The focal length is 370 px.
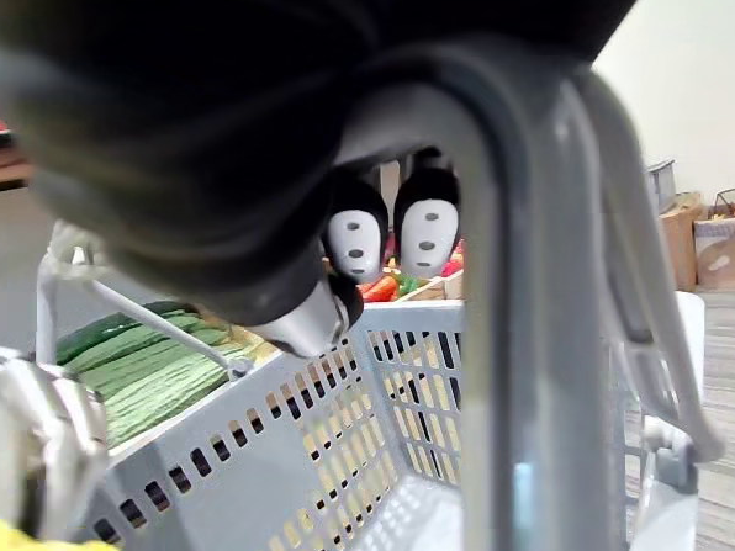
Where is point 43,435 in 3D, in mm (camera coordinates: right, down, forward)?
(-151, 75, 165)

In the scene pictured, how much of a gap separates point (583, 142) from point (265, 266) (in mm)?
53

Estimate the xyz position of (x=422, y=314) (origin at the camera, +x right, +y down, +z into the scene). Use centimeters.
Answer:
(4.5, 3.3, 30.7)

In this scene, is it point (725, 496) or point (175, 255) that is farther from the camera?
point (725, 496)

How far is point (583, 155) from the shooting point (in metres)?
0.052

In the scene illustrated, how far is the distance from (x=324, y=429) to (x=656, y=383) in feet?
0.862

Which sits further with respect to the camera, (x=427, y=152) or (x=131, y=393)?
(x=131, y=393)

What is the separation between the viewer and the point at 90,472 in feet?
0.570

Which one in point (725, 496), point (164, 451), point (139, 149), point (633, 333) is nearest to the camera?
point (139, 149)

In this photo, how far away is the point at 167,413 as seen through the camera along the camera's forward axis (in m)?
0.504

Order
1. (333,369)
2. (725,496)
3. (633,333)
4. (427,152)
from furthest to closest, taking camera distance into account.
(725,496), (333,369), (633,333), (427,152)

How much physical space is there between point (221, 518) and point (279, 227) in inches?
11.21

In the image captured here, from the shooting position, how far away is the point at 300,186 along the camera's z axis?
0.058m

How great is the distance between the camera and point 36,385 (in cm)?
18.0

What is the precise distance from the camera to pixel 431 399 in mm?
330

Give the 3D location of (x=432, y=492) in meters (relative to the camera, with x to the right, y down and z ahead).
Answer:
(0.062, 0.210, 0.356)

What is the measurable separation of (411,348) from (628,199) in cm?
26.3

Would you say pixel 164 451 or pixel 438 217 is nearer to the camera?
pixel 438 217

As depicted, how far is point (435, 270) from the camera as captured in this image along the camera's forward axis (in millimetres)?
104

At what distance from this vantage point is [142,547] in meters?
0.226

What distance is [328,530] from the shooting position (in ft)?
1.031

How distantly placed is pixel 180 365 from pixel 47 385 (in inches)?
17.04

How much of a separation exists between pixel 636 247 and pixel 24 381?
0.840 ft
